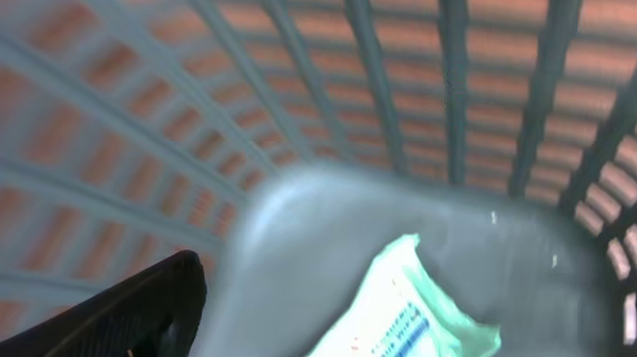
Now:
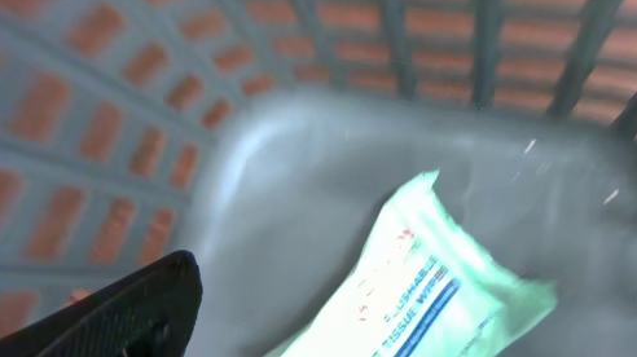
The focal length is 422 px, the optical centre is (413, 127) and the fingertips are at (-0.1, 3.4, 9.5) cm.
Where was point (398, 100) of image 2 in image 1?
[392, 174]
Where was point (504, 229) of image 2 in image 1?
[468, 282]
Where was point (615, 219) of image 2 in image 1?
[555, 279]
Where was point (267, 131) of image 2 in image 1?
[288, 193]
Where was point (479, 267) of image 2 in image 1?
[446, 311]
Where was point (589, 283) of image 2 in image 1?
[533, 329]
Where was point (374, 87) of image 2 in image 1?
[374, 163]
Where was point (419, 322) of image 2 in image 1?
[396, 353]
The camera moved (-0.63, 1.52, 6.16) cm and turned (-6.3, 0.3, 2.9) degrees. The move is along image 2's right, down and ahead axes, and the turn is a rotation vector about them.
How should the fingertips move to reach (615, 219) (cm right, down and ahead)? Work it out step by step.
In image 1: (555, 279)
Lens distortion: small
Corrected for the turn = (555, 279) rotated by (6.3, -0.3, -2.9) degrees = (554, 221)
Disparity in x = 554 − 615 = -61 px
Pixels from centre = 554 − 413 = 141 px
Depth = (focal length × move right − pixels from centre × move ahead) ÷ disparity = (422 × (-0.63) − 141 × 6.16) ÷ (-61) = (-265.86 − 868.56) ÷ (-61) = -1134.42 ÷ (-61) = 18.6 cm
Right of the camera = (x − centre x) × depth ÷ focal length = (615 − 413) × 18.6 ÷ 422 = 8.9 cm
Down from the camera = (y − centre y) × depth ÷ focal length = (219 − 127) × 18.6 ÷ 422 = 4.1 cm
Offset = (right, down, depth) − fingertips = (8.9, 4.1, 18.6) − (-0.1, 3.4, 9.5) = (9.0, 0.7, 9.1) cm
Between the fingers? no
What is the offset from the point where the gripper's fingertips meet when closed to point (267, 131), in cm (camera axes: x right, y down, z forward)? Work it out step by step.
In image 1: (288, 193)
Lens distortion: small
Corrected for the turn = (288, 193) rotated by (6.3, -0.3, -2.9) degrees = (289, 152)
Disparity in x = 289 − 267 = 22 px
Pixels from centre = 289 − 413 = -124 px
Depth = (focal length × move right − pixels from centre × move ahead) ÷ disparity = (422 × (-0.63) − (-124) × 6.16) ÷ 22 = (-265.86 − (-763.84)) ÷ 22 = 497.98 ÷ 22 = 22.6 cm
Right of the camera = (x − centre x) × depth ÷ focal length = (267 − 413) × 22.6 ÷ 422 = -7.8 cm
Down from the camera = (y − centre y) × depth ÷ focal length = (131 − 127) × 22.6 ÷ 422 = 0.2 cm
Offset = (right, down, depth) − fingertips = (-7.8, 0.2, 22.6) − (-0.1, 3.4, 9.5) = (-7.7, -3.2, 13.1) cm
Between the fingers? no
